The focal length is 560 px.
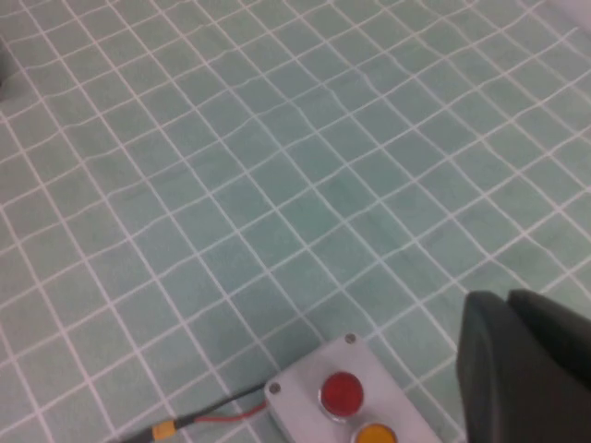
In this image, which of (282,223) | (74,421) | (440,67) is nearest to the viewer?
(74,421)

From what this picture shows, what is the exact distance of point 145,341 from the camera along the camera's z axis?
1.457 feet

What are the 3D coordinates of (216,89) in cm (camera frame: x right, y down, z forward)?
(-7.4, -14.4, 58.1)

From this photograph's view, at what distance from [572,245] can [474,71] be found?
0.21m

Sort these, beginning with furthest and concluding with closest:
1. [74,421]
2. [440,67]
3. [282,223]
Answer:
[440,67] > [282,223] > [74,421]

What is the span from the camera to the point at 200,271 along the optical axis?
0.47 meters

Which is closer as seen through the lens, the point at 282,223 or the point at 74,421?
the point at 74,421

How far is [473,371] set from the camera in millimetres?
108

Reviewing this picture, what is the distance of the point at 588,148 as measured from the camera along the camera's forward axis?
53.4 centimetres

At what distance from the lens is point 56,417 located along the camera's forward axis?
16.36 inches

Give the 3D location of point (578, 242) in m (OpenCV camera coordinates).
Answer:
(0.250, 0.013, 0.485)

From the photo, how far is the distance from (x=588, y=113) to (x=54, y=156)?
522mm

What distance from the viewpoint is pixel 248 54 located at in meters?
0.61

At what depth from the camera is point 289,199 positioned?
51.0cm

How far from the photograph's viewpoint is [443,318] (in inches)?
17.76

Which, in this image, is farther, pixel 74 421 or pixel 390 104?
pixel 390 104

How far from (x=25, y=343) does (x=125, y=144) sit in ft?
0.68

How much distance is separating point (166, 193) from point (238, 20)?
241 millimetres

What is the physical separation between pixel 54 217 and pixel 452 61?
0.43 m

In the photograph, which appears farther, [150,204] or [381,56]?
[381,56]

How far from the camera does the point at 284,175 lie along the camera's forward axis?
0.52 metres

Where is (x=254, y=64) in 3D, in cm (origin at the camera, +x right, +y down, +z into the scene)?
(-3.6, -17.5, 59.8)
